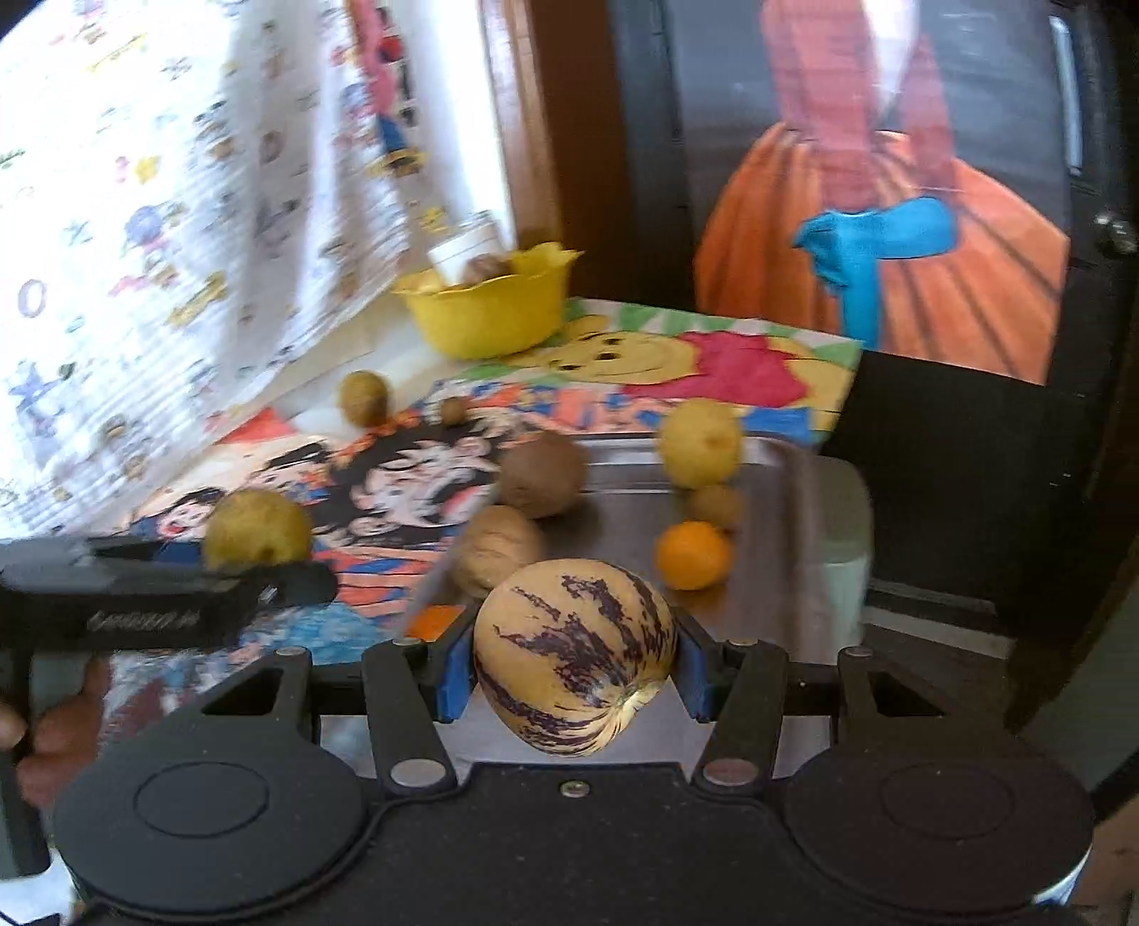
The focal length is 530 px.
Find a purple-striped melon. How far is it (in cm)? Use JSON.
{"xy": [575, 641], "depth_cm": 10.0}
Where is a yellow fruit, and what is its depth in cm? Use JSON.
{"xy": [702, 435], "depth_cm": 29.0}
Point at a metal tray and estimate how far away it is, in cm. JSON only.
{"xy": [773, 599], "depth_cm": 23.9}
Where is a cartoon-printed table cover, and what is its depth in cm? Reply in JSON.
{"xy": [385, 499], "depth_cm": 37.3}
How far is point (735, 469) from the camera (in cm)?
29.9
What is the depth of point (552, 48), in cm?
51.9
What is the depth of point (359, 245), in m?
0.520
